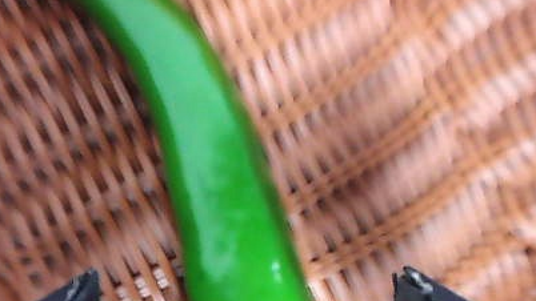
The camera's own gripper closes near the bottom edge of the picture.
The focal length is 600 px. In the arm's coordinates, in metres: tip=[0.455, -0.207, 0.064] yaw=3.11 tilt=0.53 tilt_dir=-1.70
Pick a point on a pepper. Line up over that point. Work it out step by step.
Pepper: at (215, 208)
Spot straight below the gripper: (249, 289)
Offset right in the image ≈ -0.008 m
Offset up in the image ≈ 0.019 m
Image right, in the arm's axes = (cos(yaw), sin(yaw)) = (cos(3.11), sin(3.11)) = (-1.000, 0.032)
Image up, in the arm's axes = (-sin(yaw), cos(yaw)) = (-0.032, -1.000)
Move = offset right × image right + offset up × image up = -0.008 × (-1.000, 0.032) + 0.019 × (-0.032, -1.000) = (0.007, -0.019) m
Goal = tip + move = (0.455, -0.207) + (0.007, -0.019) = (0.462, -0.226) m
Length of the move = √(0.007² + (-0.019)²) = 0.02025 m
Lined up to begin with (within 0.02 m)? 0.02025 ≥ 0.02, so no
